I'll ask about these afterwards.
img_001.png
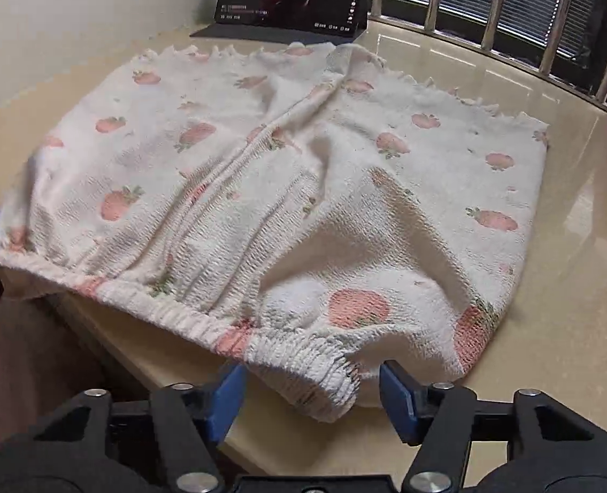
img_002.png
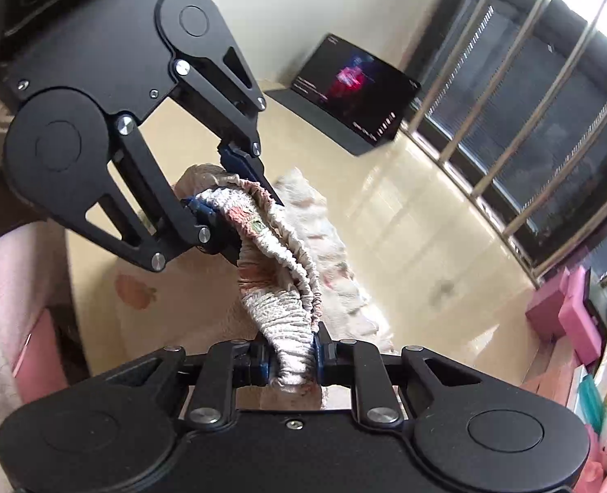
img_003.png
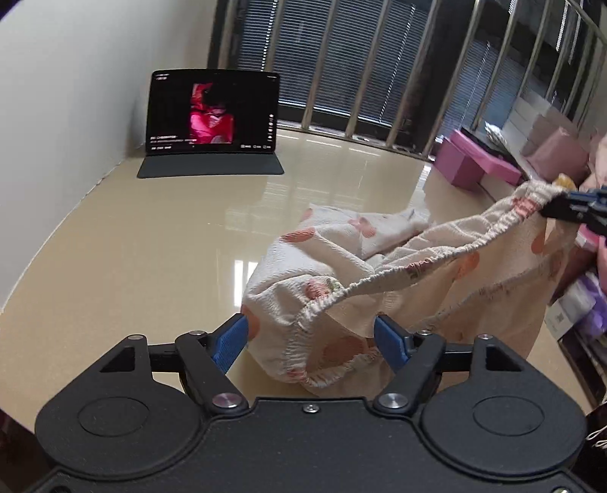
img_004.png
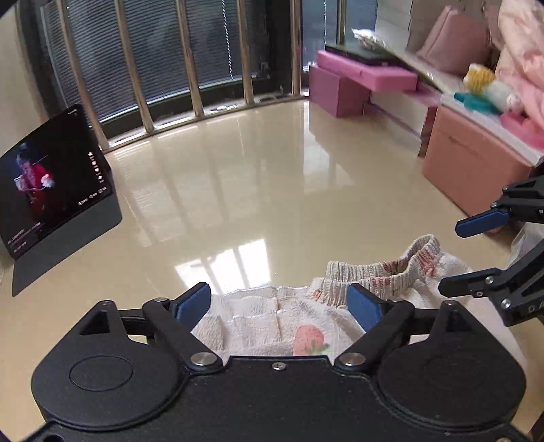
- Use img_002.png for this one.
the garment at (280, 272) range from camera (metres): 0.117
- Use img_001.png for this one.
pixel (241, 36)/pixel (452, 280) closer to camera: pixel (452, 280)
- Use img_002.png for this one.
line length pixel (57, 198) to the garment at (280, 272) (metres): 0.084
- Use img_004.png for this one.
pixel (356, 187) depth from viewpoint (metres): 0.364
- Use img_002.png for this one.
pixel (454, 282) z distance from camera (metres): 0.463
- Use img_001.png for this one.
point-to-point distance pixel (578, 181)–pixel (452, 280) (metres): 0.280
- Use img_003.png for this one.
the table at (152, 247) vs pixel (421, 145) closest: table at (152, 247)
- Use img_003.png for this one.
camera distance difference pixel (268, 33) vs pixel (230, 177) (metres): 0.108
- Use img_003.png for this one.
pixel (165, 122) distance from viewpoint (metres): 0.480
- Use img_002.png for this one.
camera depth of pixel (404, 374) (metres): 0.083
